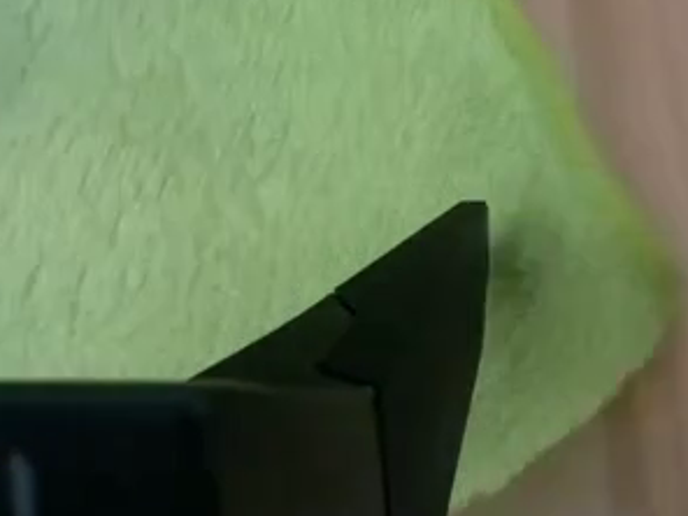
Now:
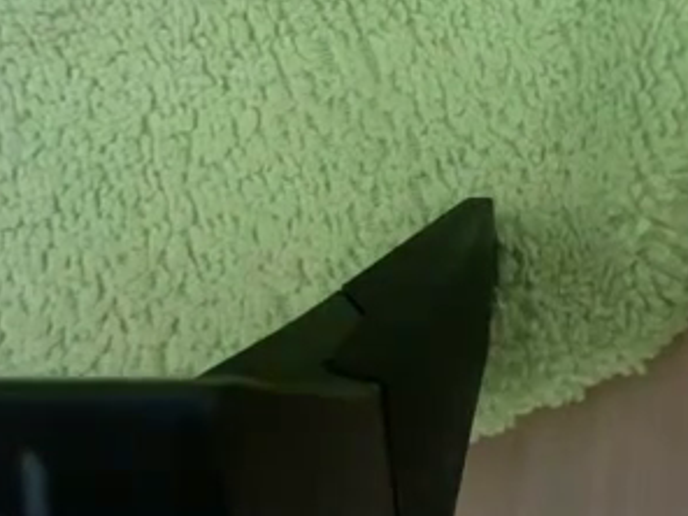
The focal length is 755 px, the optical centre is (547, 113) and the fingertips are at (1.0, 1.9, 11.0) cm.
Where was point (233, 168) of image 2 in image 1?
[122, 322]
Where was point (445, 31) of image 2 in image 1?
[325, 177]
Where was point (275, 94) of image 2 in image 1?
[163, 246]
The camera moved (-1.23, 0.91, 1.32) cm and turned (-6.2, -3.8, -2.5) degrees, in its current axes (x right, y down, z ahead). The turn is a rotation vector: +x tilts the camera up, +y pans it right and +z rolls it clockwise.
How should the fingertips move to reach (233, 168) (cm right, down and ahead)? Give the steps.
Same point in image 1: (122, 322)
Lens distortion: small
Without the rotation = (122, 322) rotated by (6.2, 3.8, 2.5) degrees = (188, 214)
Parallax in y = 214 - 168 = 46 px
Pixels from centre = 214 - 113 = 101 px
Depth = (focal length · move down - pixels from centre · move ahead) / parallax = (755 · 0.91 - 101 · 1.32) / 46 = (687.05 - 133.32) / 46 = 553.73 / 46 = 12.0 cm
Right of the camera = (x - centre x) · depth / focal length = (233 - 547) · 12.0 / 755 = -5.0 cm
Down from the camera = (y - centre y) · depth / focal length = (168 - 113) · 12.0 / 755 = 0.9 cm
Offset = (right, down, depth) - fingertips = (-5.0, 0.9, 12.0) - (1.0, 1.9, 11.0) = (-6.0, -1.0, 1.0) cm
Between the fingers? no
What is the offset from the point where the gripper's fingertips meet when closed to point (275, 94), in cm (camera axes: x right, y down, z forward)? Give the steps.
Same point in image 1: (163, 246)
Lens distortion: small
Without the rotation = (163, 246) rotated by (6.2, 3.8, 2.5) degrees = (225, 145)
Parallax in y = 145 - 94 = 51 px
Pixels from centre = 145 - 113 = 32 px
Depth = (focal length · move down - pixels from centre · move ahead) / parallax = (755 · 0.91 - 32 · 1.32) / 51 = (687.05 - 42.24) / 51 = 644.81 / 51 = 12.6 cm
Right of the camera = (x - centre x) · depth / focal length = (275 - 547) · 12.6 / 755 = -4.5 cm
Down from the camera = (y - centre y) · depth / focal length = (94 - 113) · 12.6 / 755 = -0.3 cm
Offset = (right, down, depth) - fingertips = (-4.5, -0.3, 12.6) - (1.0, 1.9, 11.0) = (-5.5, -2.2, 1.6) cm
Between the fingers? no
